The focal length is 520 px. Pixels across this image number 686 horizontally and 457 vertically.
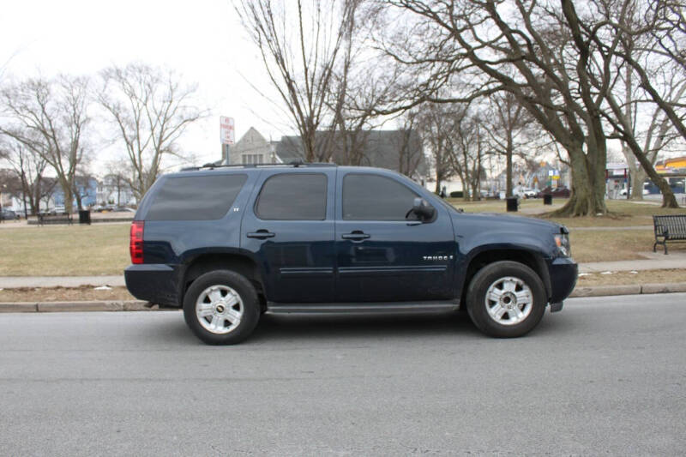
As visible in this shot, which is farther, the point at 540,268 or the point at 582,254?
the point at 582,254

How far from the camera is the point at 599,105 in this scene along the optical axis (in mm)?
23656

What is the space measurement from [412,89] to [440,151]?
42746 mm

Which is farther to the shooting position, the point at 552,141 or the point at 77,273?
the point at 552,141

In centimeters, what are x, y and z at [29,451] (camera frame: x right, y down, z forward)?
(-196, 140, 325)

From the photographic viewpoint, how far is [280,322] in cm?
685

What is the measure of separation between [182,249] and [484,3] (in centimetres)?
1705

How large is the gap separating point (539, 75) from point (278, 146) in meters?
29.4

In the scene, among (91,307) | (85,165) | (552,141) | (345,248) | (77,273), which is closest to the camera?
(345,248)

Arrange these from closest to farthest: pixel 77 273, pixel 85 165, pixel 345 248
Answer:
pixel 345 248 < pixel 77 273 < pixel 85 165

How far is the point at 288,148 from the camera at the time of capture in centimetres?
3047

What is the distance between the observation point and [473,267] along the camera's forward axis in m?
5.94

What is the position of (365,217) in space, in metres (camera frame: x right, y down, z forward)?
(0.25, -0.12, 5.69)

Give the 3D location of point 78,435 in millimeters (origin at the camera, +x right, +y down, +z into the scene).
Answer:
(-1779, 1389, 3486)

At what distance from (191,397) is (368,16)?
14.7 metres

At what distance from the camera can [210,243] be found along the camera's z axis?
5633 millimetres

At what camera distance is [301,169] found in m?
5.96

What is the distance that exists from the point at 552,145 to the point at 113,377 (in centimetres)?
5301

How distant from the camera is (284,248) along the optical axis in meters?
5.57

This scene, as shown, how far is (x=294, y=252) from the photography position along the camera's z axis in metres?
5.57

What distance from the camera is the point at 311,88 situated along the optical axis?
13578 mm

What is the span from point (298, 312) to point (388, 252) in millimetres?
1179
